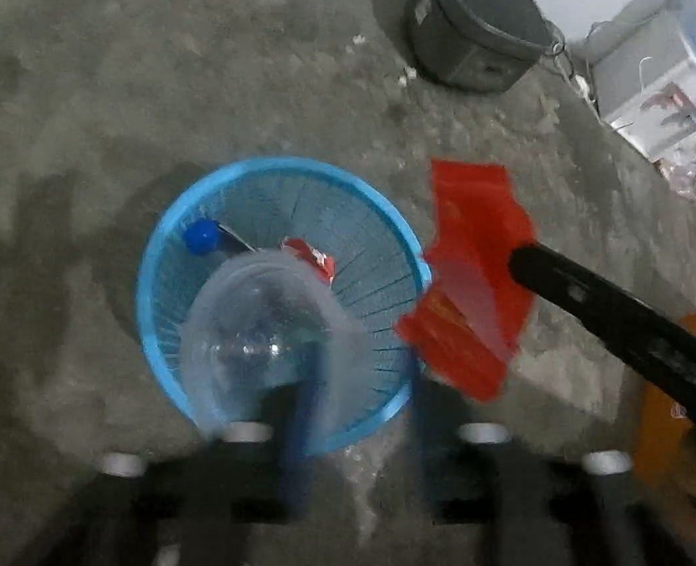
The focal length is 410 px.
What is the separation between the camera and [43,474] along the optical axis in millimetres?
364

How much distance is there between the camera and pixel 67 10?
503 millimetres

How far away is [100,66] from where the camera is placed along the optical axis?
1.665 ft

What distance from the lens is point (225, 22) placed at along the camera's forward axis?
1.938ft

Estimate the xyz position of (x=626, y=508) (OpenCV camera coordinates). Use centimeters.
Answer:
(4.8, 4.1, 5.1)

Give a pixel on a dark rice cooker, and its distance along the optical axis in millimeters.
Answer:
[477, 26], 520 millimeters

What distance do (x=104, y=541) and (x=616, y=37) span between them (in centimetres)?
133.7

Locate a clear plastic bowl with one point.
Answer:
(258, 337)

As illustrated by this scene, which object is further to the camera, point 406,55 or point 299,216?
point 406,55

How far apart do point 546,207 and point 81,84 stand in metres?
0.853

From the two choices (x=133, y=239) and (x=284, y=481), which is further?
(x=133, y=239)

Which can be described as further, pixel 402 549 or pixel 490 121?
pixel 490 121

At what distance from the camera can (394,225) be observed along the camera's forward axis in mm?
374

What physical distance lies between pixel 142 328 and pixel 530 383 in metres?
0.585

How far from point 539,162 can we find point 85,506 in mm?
848

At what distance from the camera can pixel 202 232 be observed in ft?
1.088

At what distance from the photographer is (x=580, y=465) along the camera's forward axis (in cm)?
6.3

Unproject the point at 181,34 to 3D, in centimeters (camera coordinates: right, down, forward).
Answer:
(-29.1, -42.1, 56.1)

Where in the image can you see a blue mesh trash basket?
(198, 238)

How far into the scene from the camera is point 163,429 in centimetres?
44.6
